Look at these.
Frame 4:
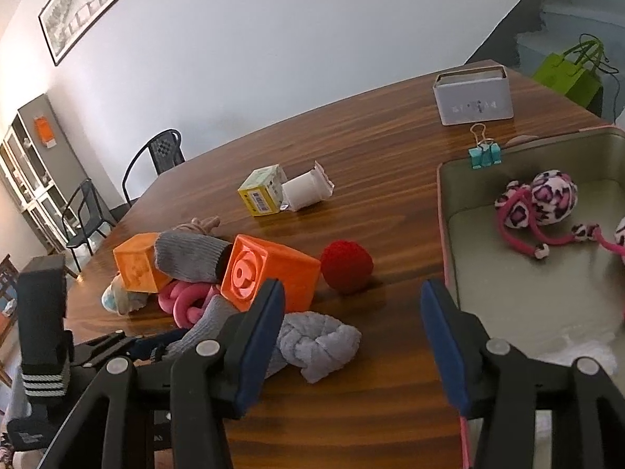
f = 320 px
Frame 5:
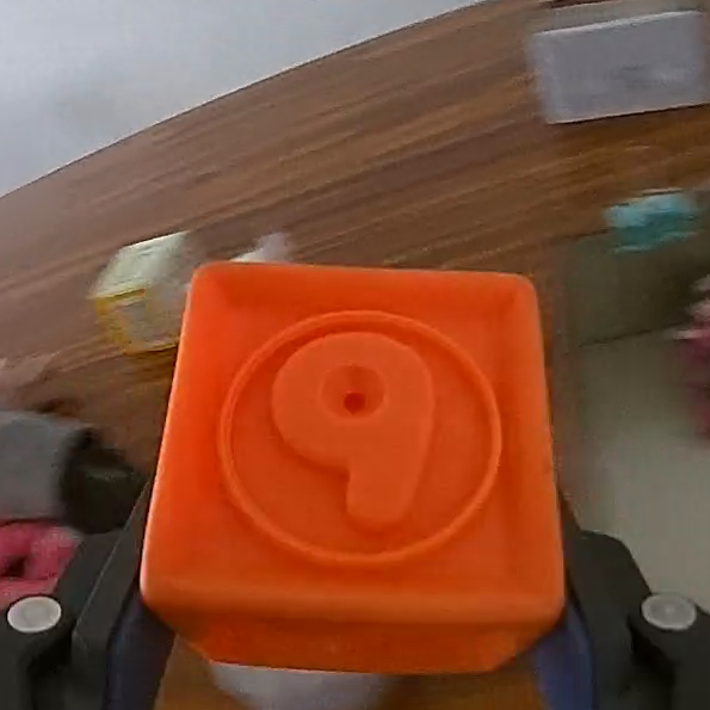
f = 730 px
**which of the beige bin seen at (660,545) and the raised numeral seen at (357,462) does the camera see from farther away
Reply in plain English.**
Probably the beige bin.

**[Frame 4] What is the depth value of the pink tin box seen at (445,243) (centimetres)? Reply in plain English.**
Roughly 18.2 cm.

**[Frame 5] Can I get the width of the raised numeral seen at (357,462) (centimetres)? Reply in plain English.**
It's about 2.2 cm across.

